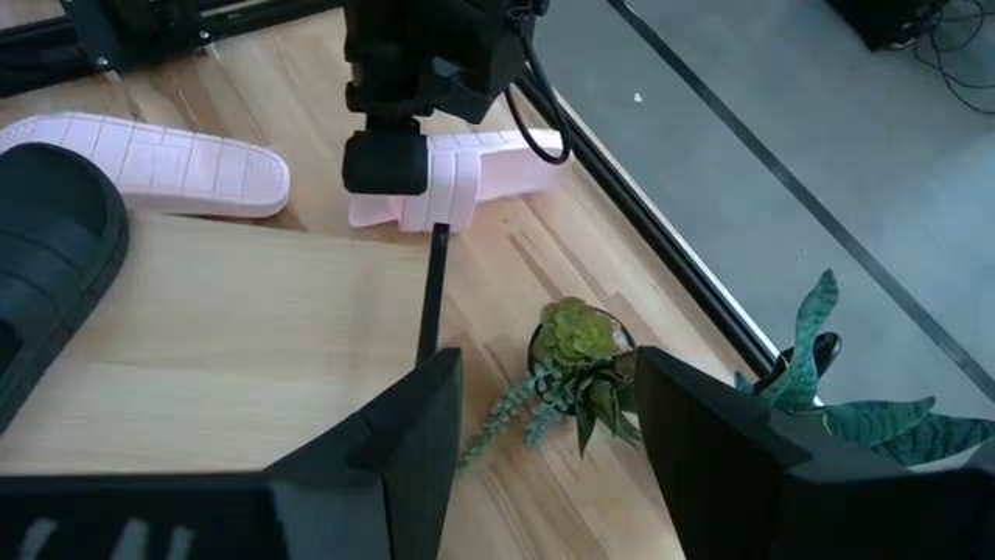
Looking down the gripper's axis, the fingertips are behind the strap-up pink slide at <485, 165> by 446 millimetres.
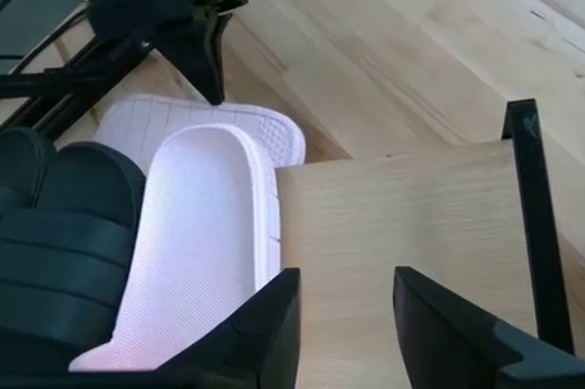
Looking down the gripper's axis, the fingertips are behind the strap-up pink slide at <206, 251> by 100 millimetres.
